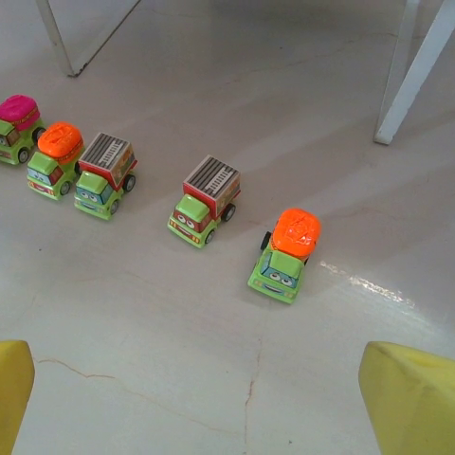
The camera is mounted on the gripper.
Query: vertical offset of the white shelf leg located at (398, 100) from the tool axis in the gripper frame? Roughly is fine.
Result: Up 4 centimeters
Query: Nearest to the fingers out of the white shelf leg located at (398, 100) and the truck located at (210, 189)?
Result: The truck
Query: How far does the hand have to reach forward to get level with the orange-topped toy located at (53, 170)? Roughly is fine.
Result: 18 centimeters
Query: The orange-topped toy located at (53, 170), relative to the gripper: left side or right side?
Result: Left
